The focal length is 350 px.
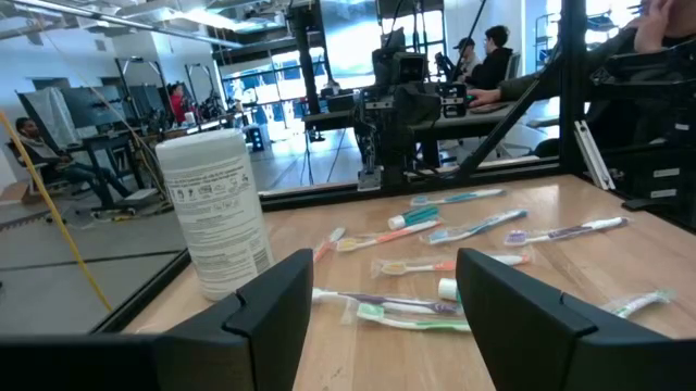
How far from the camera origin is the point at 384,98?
1.966ft

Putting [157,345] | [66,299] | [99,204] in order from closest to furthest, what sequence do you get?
[157,345]
[66,299]
[99,204]

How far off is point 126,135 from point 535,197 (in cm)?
472.4

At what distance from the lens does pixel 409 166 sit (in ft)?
2.572

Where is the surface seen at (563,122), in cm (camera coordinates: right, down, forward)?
(41.5, -15.0, 68.1)

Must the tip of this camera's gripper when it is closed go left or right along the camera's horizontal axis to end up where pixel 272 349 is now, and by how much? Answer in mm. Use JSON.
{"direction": "left", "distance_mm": 26}

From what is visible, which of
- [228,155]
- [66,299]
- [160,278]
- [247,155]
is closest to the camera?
[228,155]

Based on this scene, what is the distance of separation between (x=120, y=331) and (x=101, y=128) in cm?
457.1

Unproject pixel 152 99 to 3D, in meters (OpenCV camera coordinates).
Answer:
(-2.592, -1.306, 4.580)

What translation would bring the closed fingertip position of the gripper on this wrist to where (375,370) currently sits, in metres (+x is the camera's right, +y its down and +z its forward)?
(0.012, 0.134, 0.203)

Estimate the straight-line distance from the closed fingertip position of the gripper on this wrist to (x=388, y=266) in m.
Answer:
0.380

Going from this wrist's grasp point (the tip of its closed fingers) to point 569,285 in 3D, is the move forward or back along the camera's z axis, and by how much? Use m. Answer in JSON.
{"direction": "forward", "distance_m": 0.268}

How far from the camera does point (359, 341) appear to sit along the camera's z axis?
0.351 m

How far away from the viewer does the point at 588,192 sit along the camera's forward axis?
59.4 cm

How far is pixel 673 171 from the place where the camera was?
2.234 ft

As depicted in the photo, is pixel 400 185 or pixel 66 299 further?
pixel 66 299

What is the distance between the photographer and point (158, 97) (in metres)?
4.649

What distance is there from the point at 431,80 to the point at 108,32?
6.000 m

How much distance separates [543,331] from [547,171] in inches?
29.41

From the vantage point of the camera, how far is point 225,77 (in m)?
5.187

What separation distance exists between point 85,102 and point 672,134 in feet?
16.111

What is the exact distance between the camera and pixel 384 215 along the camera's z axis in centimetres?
65.8

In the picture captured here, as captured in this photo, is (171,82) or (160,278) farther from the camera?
(171,82)

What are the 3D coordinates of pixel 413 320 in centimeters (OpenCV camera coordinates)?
(6.5, 12.6, 36.4)

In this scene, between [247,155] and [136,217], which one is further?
[136,217]

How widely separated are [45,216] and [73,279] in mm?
2394

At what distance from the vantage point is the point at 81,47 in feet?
15.713
